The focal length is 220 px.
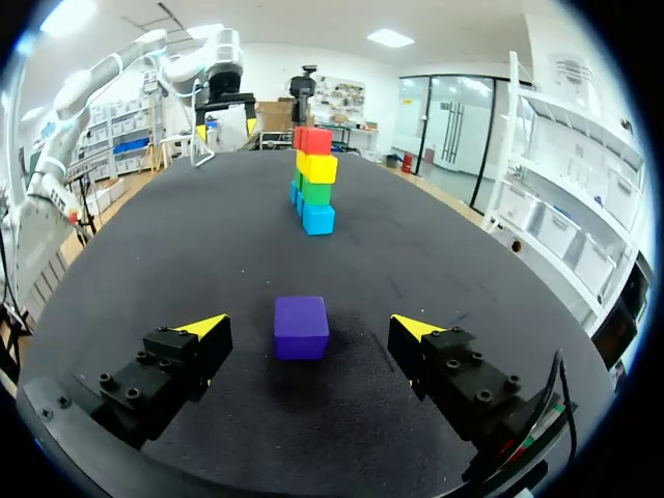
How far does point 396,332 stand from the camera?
0.311 feet

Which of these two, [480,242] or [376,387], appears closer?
[376,387]

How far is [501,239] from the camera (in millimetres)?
1140

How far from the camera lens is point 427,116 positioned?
3585mm

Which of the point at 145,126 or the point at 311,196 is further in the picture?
the point at 145,126

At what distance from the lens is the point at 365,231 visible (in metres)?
0.281

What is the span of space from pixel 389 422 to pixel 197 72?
2.195ft

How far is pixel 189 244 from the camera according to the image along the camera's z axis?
218 mm

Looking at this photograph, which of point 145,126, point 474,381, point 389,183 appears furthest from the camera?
point 145,126

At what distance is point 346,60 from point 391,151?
2.520 metres

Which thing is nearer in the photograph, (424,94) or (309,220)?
(309,220)

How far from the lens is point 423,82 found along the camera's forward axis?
3345 millimetres

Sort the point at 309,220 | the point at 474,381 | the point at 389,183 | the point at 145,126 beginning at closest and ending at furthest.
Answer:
the point at 474,381 → the point at 309,220 → the point at 389,183 → the point at 145,126

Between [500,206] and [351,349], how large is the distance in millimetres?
1554

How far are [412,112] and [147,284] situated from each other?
5.329 meters

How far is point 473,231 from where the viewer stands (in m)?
0.329

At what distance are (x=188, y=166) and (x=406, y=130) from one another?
509.0cm

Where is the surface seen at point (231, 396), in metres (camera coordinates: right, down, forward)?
(-0.049, 0.089, 0.095)

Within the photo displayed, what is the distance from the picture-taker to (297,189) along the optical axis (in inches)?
12.41

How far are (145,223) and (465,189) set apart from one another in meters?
4.190

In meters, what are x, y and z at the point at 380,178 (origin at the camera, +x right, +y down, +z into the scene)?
(0.161, -0.158, 0.527)

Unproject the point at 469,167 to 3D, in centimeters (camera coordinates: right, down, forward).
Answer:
(264.0, -127.7, 297.1)

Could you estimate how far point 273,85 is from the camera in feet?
11.618
